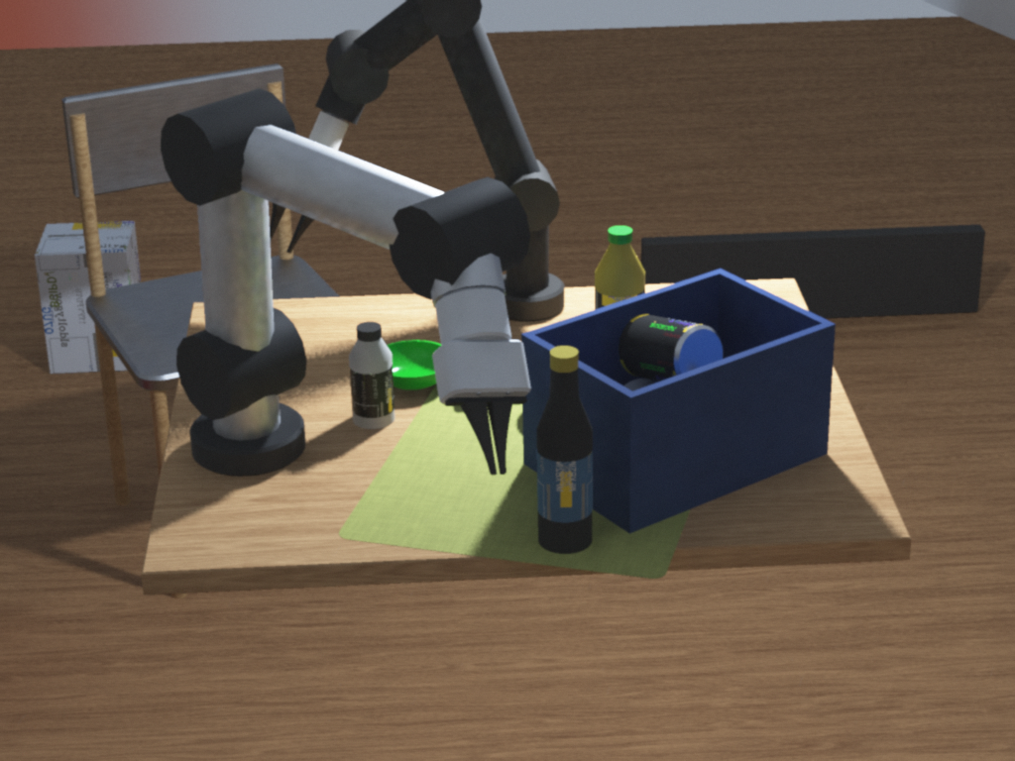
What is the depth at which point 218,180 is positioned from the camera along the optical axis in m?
2.215

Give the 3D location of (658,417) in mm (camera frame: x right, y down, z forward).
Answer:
(165, 40, 2231)

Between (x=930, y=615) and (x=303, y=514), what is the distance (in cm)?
171.8

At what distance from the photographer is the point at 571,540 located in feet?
7.310

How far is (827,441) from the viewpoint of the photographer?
2.416 meters

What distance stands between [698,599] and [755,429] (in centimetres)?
146.6

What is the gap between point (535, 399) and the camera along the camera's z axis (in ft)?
7.723

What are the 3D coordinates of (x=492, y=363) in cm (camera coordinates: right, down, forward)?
(-1.6, -1.8, 213.9)

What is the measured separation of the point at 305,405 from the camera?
2.560 m

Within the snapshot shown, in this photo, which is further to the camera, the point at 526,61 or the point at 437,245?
the point at 526,61

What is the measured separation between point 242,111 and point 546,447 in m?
0.498

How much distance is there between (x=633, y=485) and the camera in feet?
7.369

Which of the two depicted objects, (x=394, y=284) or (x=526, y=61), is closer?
(x=394, y=284)

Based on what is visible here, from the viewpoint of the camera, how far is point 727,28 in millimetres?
6859

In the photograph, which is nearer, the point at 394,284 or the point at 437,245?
the point at 437,245

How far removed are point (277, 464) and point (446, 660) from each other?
126.7 centimetres

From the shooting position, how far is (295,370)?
94.60 inches
